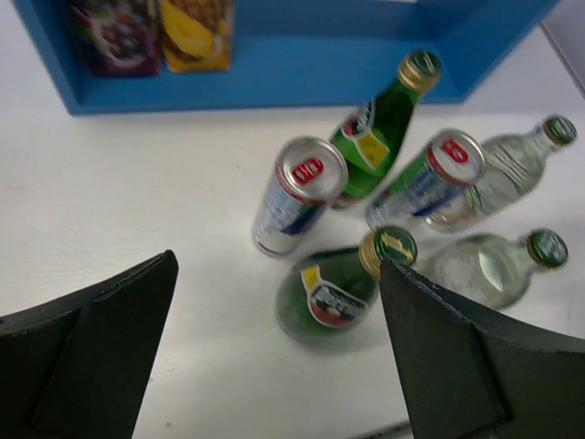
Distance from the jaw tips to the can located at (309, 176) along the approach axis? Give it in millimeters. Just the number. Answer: 103
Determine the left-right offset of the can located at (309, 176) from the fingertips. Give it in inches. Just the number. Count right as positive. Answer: +0.7
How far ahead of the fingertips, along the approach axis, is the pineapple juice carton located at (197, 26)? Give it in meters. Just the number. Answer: 0.294
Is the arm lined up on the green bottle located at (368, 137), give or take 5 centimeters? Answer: no
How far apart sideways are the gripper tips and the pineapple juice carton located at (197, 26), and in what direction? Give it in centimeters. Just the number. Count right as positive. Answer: -9.2
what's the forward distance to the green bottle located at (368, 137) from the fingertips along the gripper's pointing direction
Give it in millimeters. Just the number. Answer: 161
